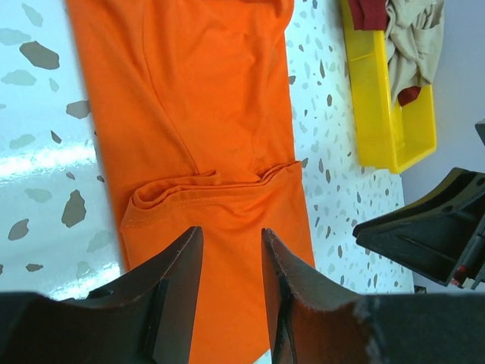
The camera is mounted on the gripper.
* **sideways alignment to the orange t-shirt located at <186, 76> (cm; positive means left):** +4
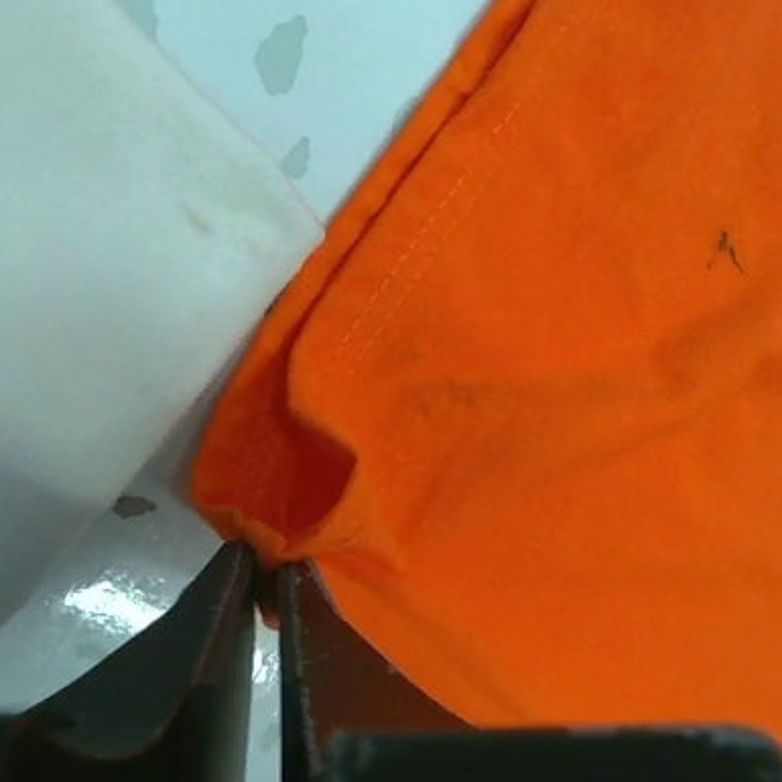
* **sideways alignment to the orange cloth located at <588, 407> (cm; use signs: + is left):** -8
